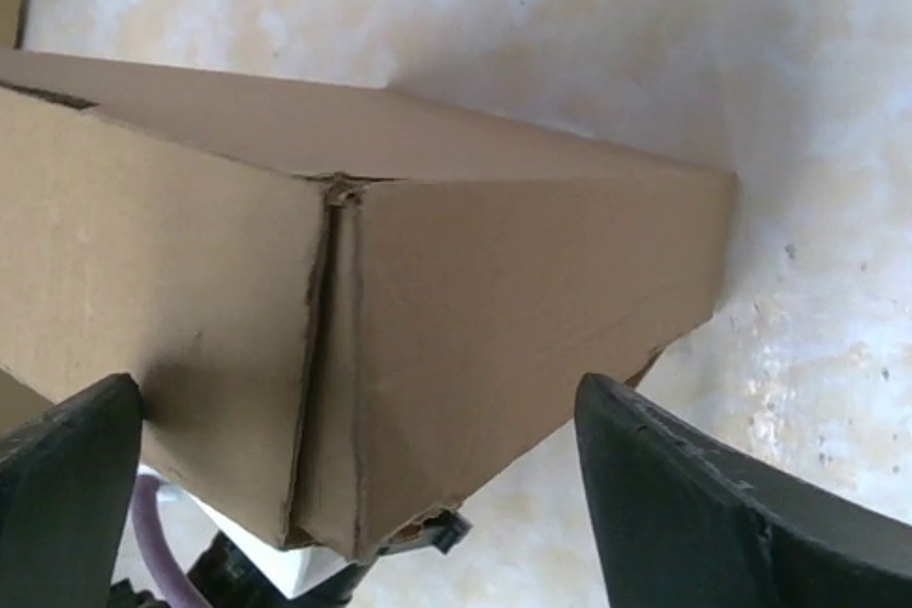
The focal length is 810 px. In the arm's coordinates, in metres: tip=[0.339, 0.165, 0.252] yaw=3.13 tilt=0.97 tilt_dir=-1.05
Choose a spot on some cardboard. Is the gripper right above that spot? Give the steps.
Cardboard: pixel (353, 261)
Spot straight below the gripper: (700, 292)
Error right in the image ~ 0.017 m (as if seen from straight overhead; perspective puts the point's pixel left of the landing spot)
Error up in the image ~ 0.025 m
Image right, in the arm's axes = (cos(yaw), sin(yaw)) = (cos(3.13), sin(3.13)) = (-1.000, 0.012)
Image up, in the arm's axes = (-sin(yaw), cos(yaw)) = (-0.012, -1.000)
Move = error right * image right + error up * image up = 0.017 * (-1.000, 0.012) + 0.025 * (-0.012, -1.000) = (-0.017, -0.025) m
Target = tip + move = (0.339, 0.165) + (-0.017, -0.025) = (0.322, 0.140) m
Length of the move = sqrt((-0.017)**2 + (-0.025)**2) = 0.030 m
Lined up (within 0.02 m)? 0.030 >= 0.02, so no
